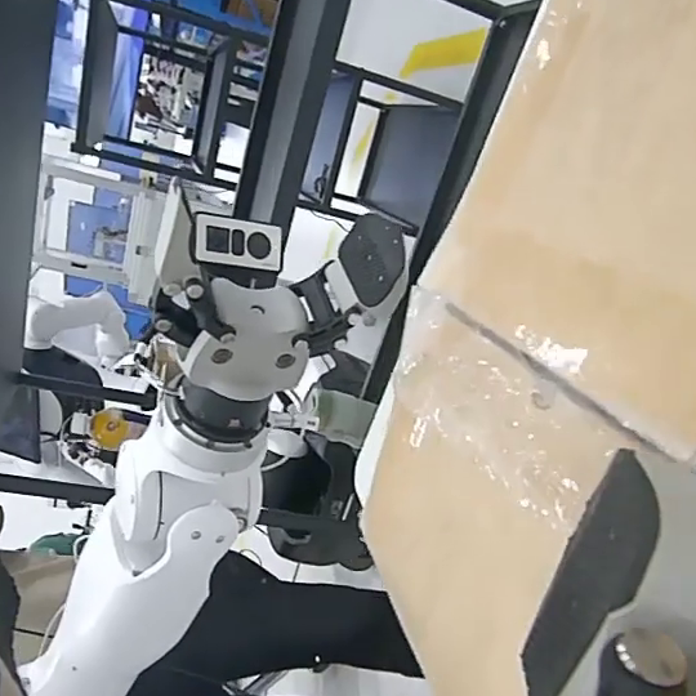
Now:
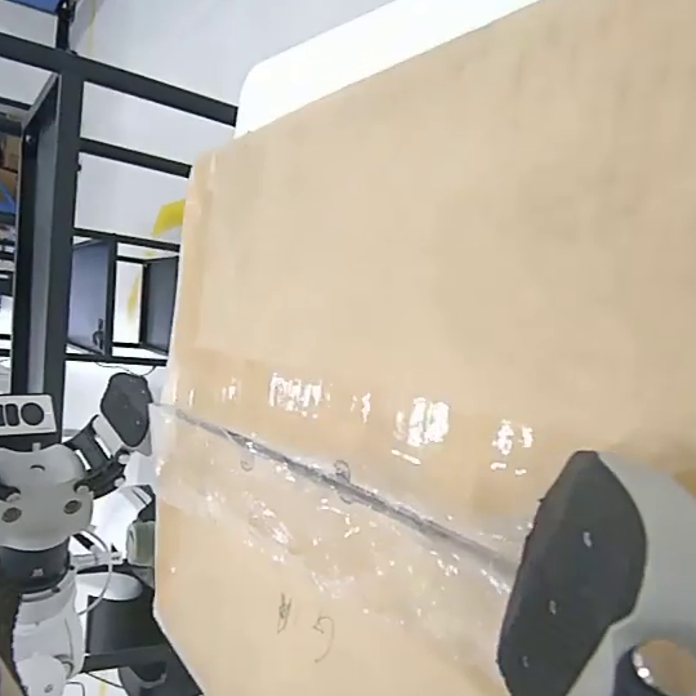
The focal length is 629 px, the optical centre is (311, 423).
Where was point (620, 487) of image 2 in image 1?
moved
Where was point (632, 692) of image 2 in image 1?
on the gripper
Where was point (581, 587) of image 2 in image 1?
on the gripper
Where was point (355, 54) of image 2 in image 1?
out of view
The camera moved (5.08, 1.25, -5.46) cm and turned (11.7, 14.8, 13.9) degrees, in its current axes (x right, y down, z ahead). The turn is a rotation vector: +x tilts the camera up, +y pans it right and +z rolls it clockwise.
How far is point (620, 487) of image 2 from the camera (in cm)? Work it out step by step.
Same point in image 1: it moved, so can't triangulate
Estimated depth ≈ 8.3 cm
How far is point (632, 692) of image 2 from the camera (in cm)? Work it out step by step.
Same point in image 1: it moves with the camera, so can't triangulate
Estimated depth ≈ 6.5 cm
